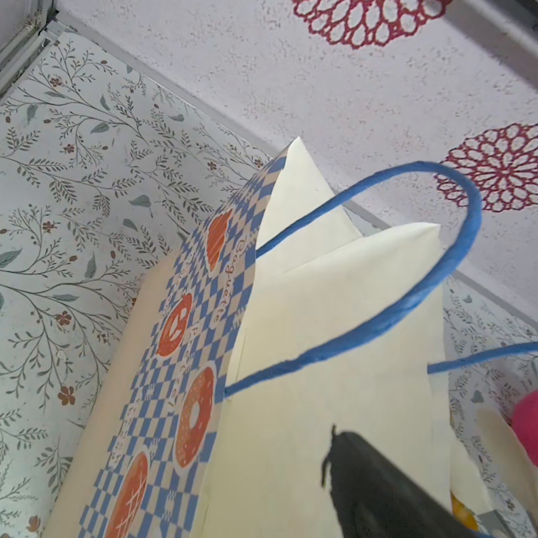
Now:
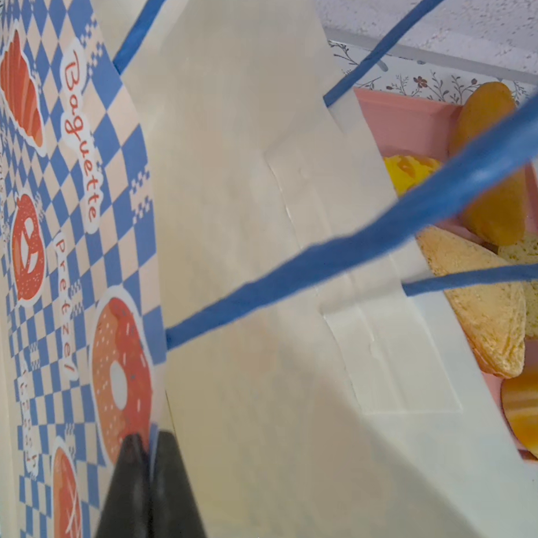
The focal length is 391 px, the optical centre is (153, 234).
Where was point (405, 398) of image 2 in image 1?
hidden
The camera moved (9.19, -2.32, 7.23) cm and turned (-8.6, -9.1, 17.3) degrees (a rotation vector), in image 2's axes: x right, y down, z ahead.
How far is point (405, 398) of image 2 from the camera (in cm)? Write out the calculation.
In image 1: hidden, so can't triangulate
Estimated depth ≈ 14.9 cm
